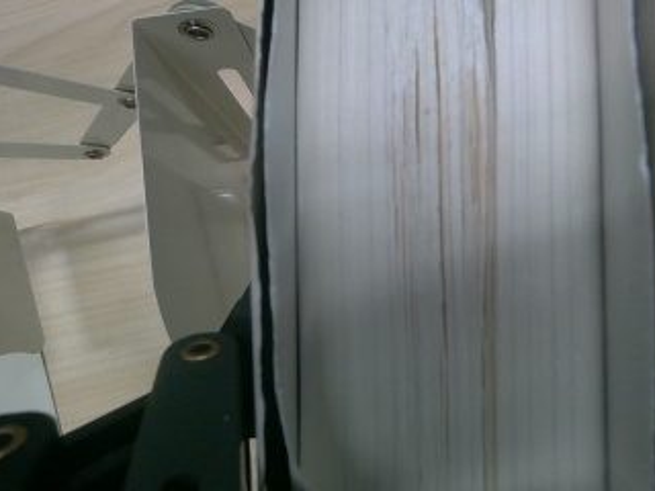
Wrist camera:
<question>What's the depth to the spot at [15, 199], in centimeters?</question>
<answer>Roughly 27.3 cm from the viewpoint.</answer>
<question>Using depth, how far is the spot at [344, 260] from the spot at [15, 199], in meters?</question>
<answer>Close to 0.280 m.</answer>
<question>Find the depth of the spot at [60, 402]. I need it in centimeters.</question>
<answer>That's 26.1 cm.</answer>
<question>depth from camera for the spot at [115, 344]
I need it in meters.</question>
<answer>Maybe 0.262 m.</answer>
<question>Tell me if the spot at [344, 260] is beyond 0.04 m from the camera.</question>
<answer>Yep</answer>
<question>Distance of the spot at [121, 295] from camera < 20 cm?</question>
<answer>Nope</answer>
